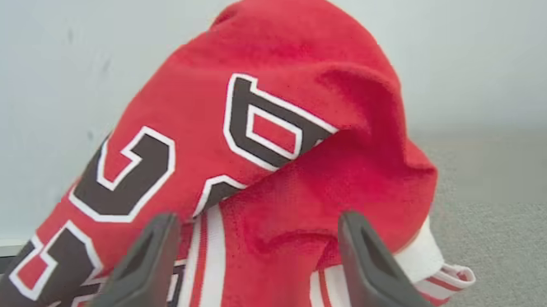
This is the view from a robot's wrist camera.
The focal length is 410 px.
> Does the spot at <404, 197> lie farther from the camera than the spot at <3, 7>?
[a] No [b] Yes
a
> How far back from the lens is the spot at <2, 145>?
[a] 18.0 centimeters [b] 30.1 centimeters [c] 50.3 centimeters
c
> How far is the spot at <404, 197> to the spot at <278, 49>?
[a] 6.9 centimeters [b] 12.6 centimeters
a
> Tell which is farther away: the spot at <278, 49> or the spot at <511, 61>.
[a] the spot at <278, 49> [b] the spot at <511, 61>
b
